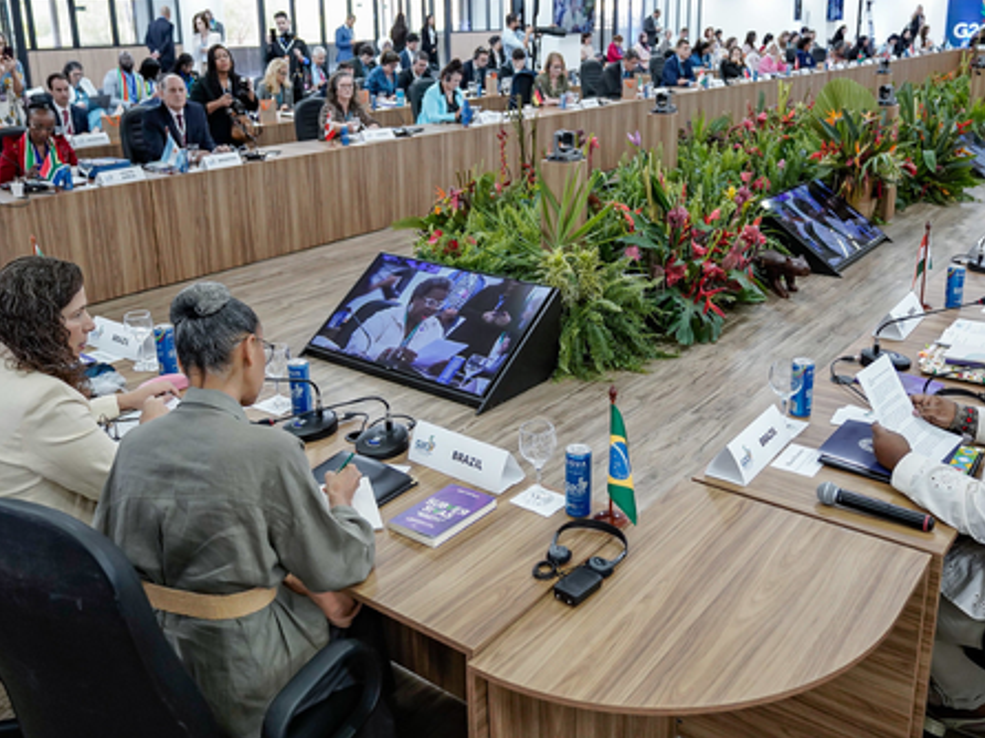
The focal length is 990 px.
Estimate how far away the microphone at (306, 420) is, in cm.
258.8
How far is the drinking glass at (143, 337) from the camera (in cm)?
310.7
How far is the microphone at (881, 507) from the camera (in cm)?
207.6
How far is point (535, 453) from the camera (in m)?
2.186
